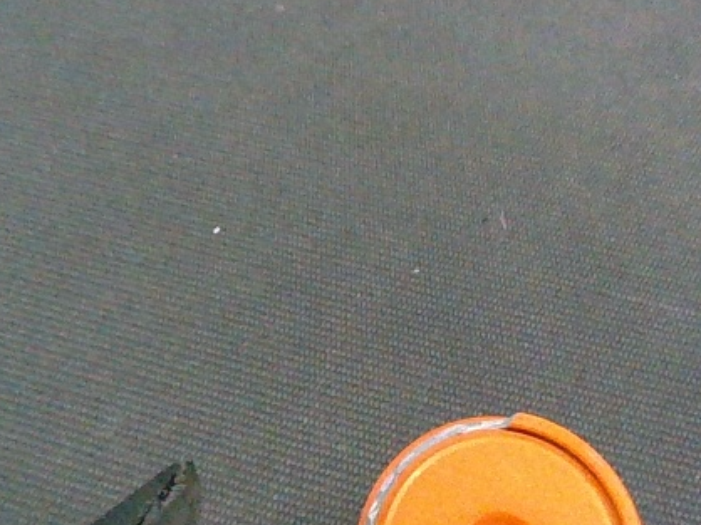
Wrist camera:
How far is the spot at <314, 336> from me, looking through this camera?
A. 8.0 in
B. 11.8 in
A.
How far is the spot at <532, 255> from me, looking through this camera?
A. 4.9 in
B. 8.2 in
B.
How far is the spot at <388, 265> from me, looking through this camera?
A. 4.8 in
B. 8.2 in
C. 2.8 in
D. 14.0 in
B.
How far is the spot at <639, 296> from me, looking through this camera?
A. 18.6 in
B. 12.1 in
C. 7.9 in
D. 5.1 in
C.
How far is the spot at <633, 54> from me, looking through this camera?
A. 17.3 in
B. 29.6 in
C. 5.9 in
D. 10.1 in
D.
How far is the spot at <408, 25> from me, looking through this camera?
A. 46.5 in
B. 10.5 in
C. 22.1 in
B.
